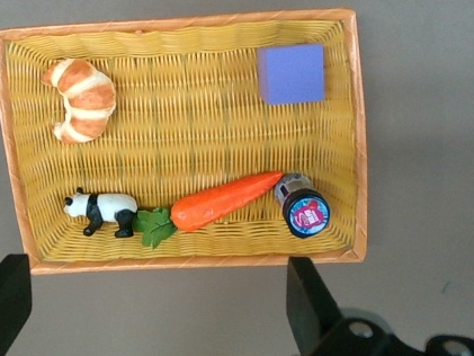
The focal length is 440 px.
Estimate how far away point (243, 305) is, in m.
0.58
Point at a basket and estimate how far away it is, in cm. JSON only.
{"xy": [190, 128], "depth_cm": 54.0}
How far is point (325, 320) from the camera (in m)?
0.11
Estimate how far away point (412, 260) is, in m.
0.56
